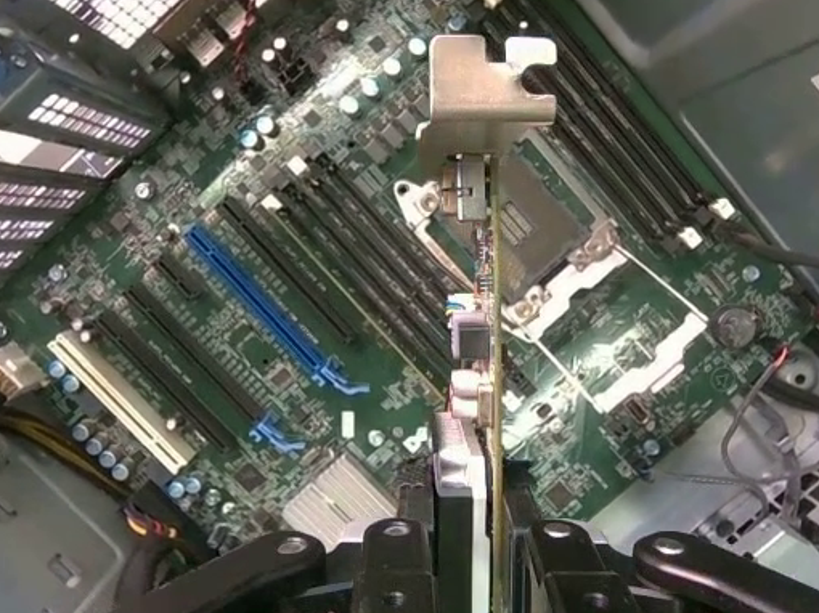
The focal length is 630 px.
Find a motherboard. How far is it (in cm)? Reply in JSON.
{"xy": [233, 323], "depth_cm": 30.9}
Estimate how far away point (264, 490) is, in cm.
31.8
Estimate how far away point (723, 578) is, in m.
0.095
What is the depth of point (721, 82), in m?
0.252
